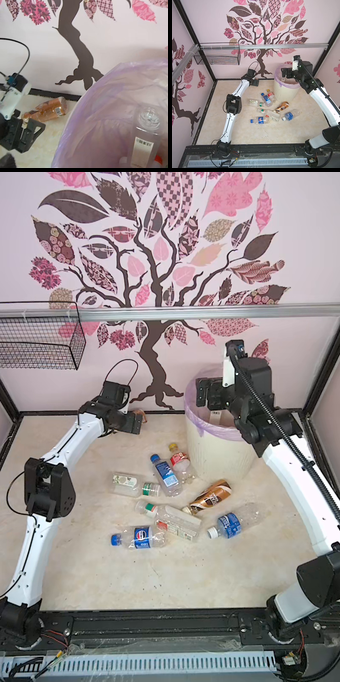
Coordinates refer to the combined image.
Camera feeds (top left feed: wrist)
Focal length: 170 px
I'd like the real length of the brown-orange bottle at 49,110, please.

Approx. 12.2 cm

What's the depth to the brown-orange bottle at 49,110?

Approx. 53.7 cm

